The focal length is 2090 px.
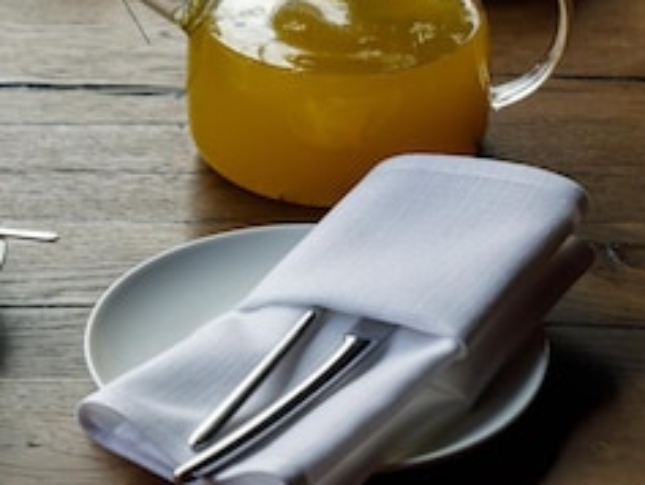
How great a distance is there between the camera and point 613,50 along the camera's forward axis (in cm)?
131

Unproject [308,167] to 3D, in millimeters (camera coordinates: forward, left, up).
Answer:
(1104, 7, 39)

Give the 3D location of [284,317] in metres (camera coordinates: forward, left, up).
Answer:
(0.94, 0.02, -0.03)

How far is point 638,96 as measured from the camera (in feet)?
4.10

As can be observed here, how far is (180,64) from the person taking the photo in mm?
1281

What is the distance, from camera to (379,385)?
889 mm

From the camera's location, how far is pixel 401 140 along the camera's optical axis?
1.10 meters

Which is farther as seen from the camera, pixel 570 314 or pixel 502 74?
pixel 502 74

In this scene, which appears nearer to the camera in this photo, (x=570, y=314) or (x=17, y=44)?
(x=570, y=314)

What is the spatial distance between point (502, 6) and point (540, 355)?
441 mm

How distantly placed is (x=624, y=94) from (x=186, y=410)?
459 millimetres

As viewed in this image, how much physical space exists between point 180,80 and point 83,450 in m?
0.39

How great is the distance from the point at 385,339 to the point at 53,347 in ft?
0.56

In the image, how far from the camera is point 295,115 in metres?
1.09

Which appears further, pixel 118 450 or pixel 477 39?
pixel 477 39

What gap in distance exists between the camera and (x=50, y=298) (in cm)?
104

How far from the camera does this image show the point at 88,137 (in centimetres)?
119

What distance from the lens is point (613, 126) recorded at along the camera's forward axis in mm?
1214

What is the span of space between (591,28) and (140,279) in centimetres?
44

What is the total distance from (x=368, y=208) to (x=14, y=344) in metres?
0.18

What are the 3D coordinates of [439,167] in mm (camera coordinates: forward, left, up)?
(1015, -56, 36)
